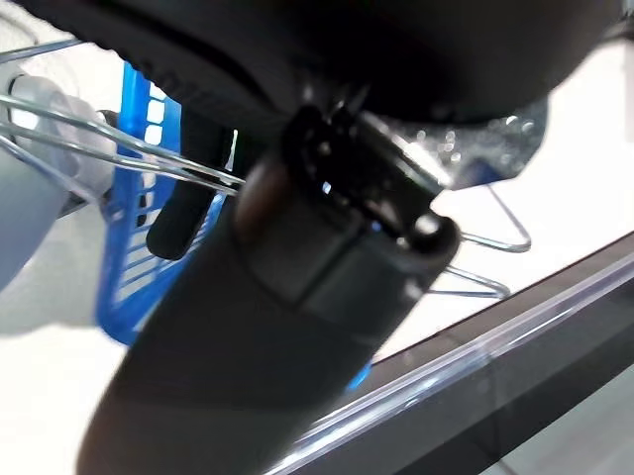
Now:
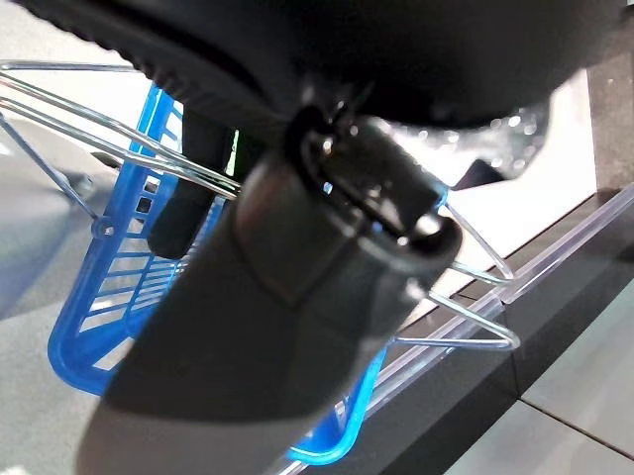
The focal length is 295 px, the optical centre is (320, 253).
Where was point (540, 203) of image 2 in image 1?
[565, 235]
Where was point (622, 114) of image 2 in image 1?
out of view
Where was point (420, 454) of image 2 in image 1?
out of view
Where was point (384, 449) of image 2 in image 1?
out of view
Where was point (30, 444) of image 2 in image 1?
out of view
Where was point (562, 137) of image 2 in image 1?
[603, 159]
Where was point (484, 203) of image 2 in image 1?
[489, 230]
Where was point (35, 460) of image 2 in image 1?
out of view
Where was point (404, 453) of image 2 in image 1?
out of view
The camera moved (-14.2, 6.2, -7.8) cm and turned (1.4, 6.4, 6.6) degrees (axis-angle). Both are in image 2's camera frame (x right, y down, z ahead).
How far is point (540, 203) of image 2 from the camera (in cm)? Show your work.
Same point in image 1: (565, 235)
Lens distortion: small
Without the rotation = (565, 235) rotated by (-1.4, -6.4, -6.6) degrees = (511, 219)
Disparity in x = 511 − 540 = -29 px
Pixels from centre = 511 − 320 = 191 px
Depth = (focal length × move right − pixels from centre × move ahead) / disparity = (295 × (-14.2) − 191 × (-7.8)) / (-29) = (-4189 − (-1489.8)) / (-29) = -2699.2 / (-29) = 93.1 cm
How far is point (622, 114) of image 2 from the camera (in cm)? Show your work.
Same point in image 1: out of view, so can't triangulate
Estimated depth ≈ 93.0 cm
